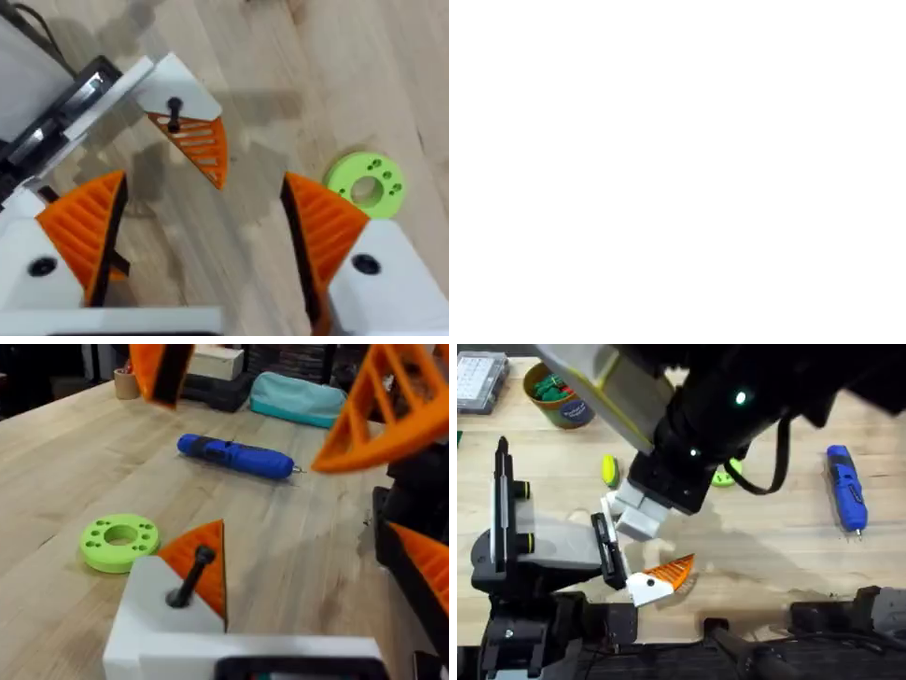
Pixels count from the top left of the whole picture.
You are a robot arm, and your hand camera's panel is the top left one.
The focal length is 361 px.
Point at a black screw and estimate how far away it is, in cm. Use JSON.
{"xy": [173, 106], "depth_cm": 23.8}
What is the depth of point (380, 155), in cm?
40.3
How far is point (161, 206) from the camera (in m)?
0.43
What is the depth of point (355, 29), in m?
0.40
